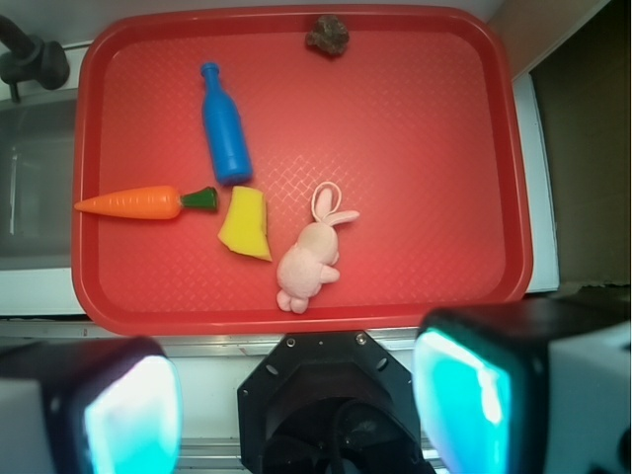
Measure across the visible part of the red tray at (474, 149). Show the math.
Actual span ≈ 41.3 cm
Opposite edges: (74, 179), (522, 159)
Span in the image = sqrt((522 - 74)^2 + (179 - 159)^2) = 448 px
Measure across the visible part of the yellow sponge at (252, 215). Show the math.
Actual span ≈ 5.6 cm
Opposite edges: (243, 255), (259, 191)
Span in the image = sqrt((259 - 243)^2 + (255 - 191)^2) = 66 px
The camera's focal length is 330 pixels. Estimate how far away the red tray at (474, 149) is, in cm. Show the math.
Distance = focal length * actual span / span in the image = 330 * 41.3 / 448 = 30.4 cm
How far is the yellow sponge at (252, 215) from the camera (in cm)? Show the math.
Distance = focal length * actual span / span in the image = 330 * 5.6 / 66 = 28.0 cm
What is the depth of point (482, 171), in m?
0.306
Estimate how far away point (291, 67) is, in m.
0.311
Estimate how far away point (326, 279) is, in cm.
27.4
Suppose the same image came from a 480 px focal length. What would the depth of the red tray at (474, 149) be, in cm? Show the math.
Distance = focal length * actual span / span in the image = 480 * 41.3 / 448 = 44.2 cm
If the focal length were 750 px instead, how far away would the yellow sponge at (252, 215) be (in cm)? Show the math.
Distance = focal length * actual span / span in the image = 750 * 5.6 / 66 = 63.6 cm
